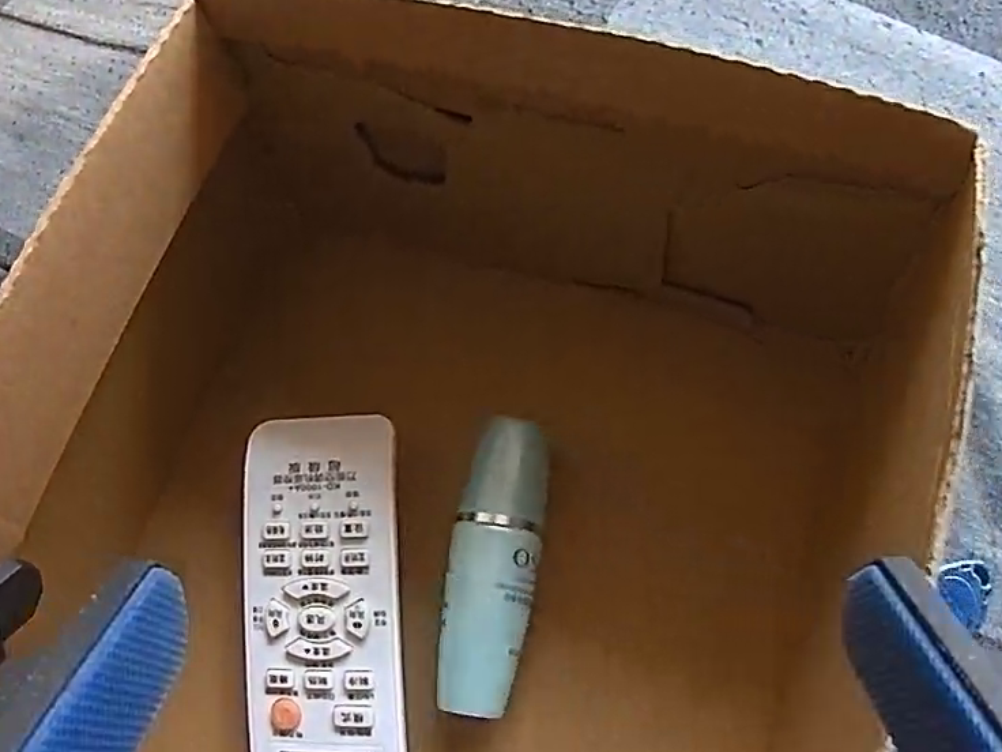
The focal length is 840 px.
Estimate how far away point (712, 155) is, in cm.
21.0
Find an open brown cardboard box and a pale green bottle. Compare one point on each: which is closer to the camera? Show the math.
Open brown cardboard box: pixel (923, 416), depth ≈ 17.0 cm
Pale green bottle: pixel (488, 567), depth ≈ 22.8 cm
Depths: 17.0 < 22.8
Closer: open brown cardboard box
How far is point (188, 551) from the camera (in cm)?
25.4
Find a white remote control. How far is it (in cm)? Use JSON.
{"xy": [326, 634], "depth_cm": 22.5}
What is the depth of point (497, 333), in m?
0.279
